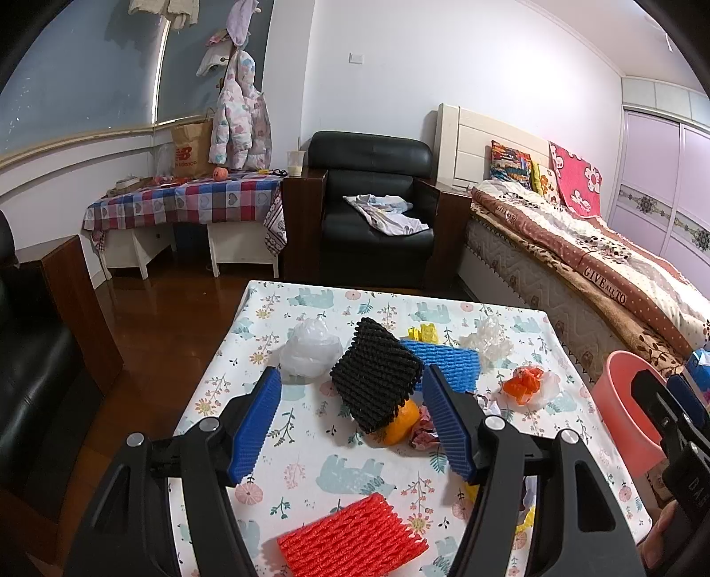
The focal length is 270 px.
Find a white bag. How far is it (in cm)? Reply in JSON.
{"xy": [309, 349], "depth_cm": 27.0}
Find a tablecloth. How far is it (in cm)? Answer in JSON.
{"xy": [311, 471], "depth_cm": 19.9}
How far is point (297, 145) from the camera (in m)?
1.552
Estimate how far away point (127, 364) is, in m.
0.817
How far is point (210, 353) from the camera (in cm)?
94.7
